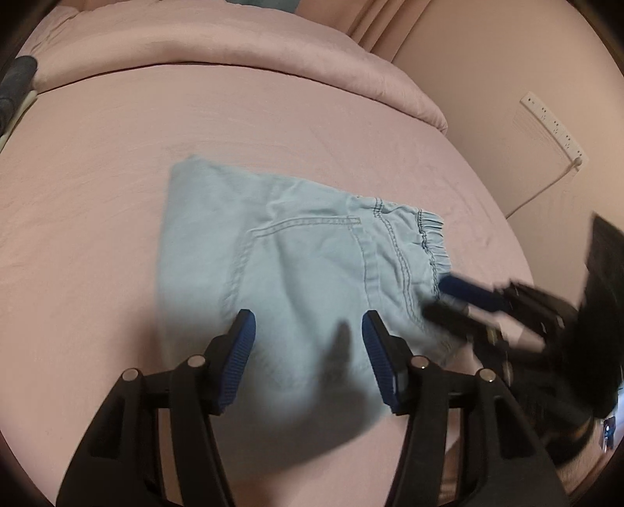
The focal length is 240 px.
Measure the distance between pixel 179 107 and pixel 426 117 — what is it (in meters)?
0.690

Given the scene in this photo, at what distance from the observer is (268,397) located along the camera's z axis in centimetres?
11.3

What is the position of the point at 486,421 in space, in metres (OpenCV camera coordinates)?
(0.050, 0.048, 0.042)

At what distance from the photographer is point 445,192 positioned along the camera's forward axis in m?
0.373

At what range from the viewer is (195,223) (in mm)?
145

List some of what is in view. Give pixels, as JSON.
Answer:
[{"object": "white power strip", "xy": [554, 125]}, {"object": "pink bed sheet", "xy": [98, 234]}]

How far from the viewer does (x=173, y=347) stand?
106 mm

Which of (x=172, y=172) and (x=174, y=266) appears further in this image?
(x=172, y=172)

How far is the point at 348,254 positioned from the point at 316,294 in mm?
40

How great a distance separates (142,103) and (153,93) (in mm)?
32

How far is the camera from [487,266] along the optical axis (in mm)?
307

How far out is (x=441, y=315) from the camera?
15.9 centimetres

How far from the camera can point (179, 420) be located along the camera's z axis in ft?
0.148

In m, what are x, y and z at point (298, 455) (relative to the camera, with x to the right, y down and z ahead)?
(-0.008, 0.113, 0.099)

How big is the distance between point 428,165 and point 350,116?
0.574ft

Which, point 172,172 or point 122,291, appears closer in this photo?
point 122,291

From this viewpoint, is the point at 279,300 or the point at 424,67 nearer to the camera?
the point at 279,300

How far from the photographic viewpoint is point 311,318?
0.143 meters
